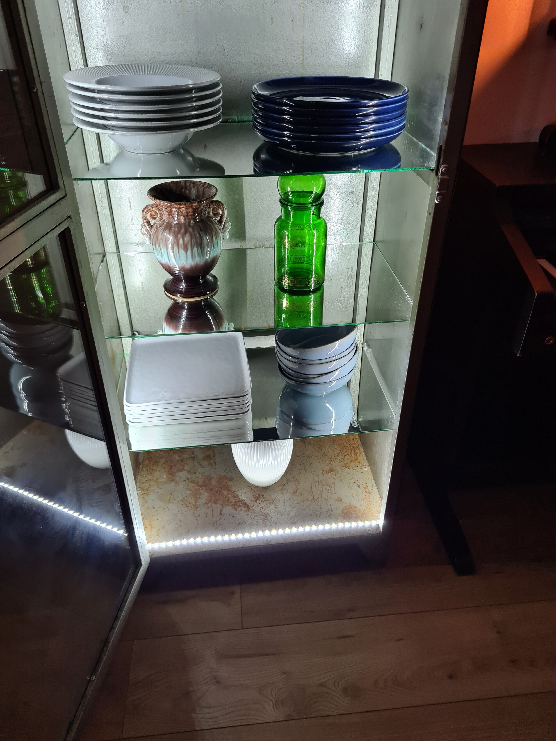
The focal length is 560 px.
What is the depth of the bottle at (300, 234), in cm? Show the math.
Edges: (300, 175), (300, 293)
Physical size ≈ 23.6 cm
Size in pixels = 293 - 175 = 118 px
Distance from the camera = focal length · physical size / size in pixels = 560 · 23.6 / 118 = 112.0 cm
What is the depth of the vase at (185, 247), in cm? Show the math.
Edges: (186, 180), (186, 300)
Physical size ≈ 23.6 cm
Size in pixels = 300 - 180 = 120 px
Distance from the camera = focal length · physical size / size in pixels = 560 · 23.6 / 120 = 110.1 cm
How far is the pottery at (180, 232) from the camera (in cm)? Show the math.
Edges: (186, 180), (187, 300)
Physical size ≈ 23.6 cm
Size in pixels = √((187 - 186)² + (300 - 180)²) = 120 px
Distance from the camera = focal length · physical size / size in pixels = 560 · 23.6 / 120 = 110.1 cm
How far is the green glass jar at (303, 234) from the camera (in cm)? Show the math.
Edges: (300, 175), (300, 293)
Physical size ≈ 23.6 cm
Size in pixels = 293 - 175 = 118 px
Distance from the camera = focal length · physical size / size in pixels = 560 · 23.6 / 118 = 112.0 cm
